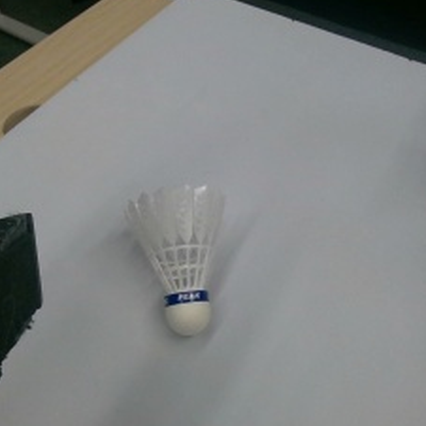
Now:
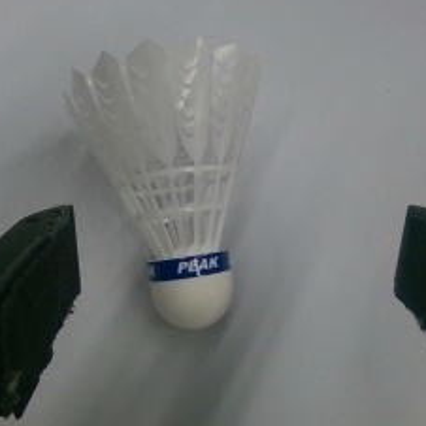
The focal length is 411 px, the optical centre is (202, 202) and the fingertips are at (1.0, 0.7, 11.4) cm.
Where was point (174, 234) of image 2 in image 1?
[177, 281]
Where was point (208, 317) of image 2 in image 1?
[195, 328]
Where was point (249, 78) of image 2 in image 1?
[215, 201]
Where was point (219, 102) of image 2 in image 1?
[198, 213]
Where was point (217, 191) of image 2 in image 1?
[199, 258]
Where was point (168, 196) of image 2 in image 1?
[173, 261]
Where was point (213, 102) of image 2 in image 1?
[195, 213]
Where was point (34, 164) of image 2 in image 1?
[106, 248]
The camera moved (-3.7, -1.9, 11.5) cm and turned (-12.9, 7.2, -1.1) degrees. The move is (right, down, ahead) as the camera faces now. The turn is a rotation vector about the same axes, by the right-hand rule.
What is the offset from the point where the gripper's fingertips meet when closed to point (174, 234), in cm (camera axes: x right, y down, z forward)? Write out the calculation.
Match in image 1: (177, 281)
Lens distortion: small
With the camera's turn undone = (177, 281) rotated by (12.9, -7.2, 1.1) degrees = (125, 187)
Shift in x = 125 - 174 = -49 px
Pixels from centre = 125 - 202 = -77 px
Depth = (focal length * move right - pixels from centre * move ahead) / shift = (411 * (-3.7) - (-77) * 11.5) / (-49) = (-1520.7 - (-885.5)) / (-49) = -635.2 / (-49) = 13.0 cm
Right of the camera = (x - centre x) * depth / focal length = (174 - 202) * 13.0 / 411 = -0.9 cm
Down from the camera = (y - centre y) * depth / focal length = (234 - 202) * 13.0 / 411 = 1.0 cm
From the fingertips = (right, down, depth) - fingertips = (-0.9, 1.0, 13.0) - (1.0, 0.7, 11.4) = (-1.9, 0.3, 1.6) cm
Between the fingers? maybe
